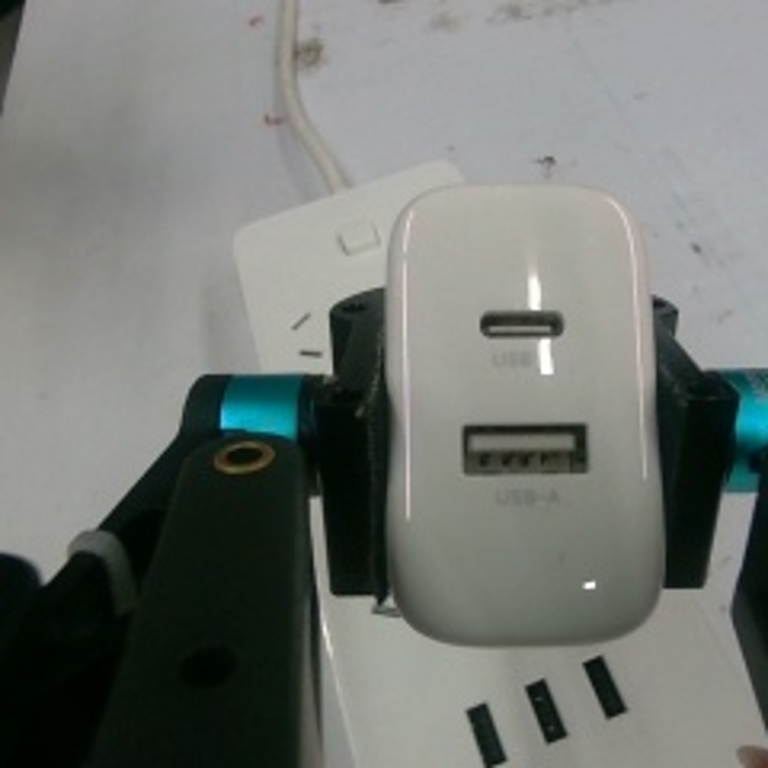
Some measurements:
gripper opening for the charger seen at (x=523, y=494) - 3 cm
greater camera distance (the charger seen at (x=523, y=494), the white power strip seen at (x=440, y=705)) - the white power strip
the charger seen at (x=523, y=494) span - 6 cm
